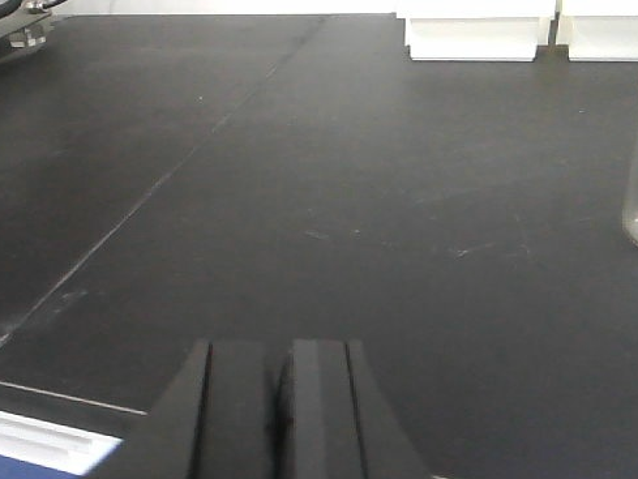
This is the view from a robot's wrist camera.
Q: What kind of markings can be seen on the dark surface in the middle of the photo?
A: It has small pale scuffs and scratches.
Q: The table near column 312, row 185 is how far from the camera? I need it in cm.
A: 48.5 cm.
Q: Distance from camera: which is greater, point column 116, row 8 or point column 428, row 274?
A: Point column 116, row 8.
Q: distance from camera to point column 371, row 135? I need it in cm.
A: 55.8 cm.
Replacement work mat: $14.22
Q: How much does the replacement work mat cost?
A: The replacement work mat costs $14.22.
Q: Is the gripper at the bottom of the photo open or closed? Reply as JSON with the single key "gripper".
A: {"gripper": "closed"}
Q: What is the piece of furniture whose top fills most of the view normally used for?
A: Putting things on
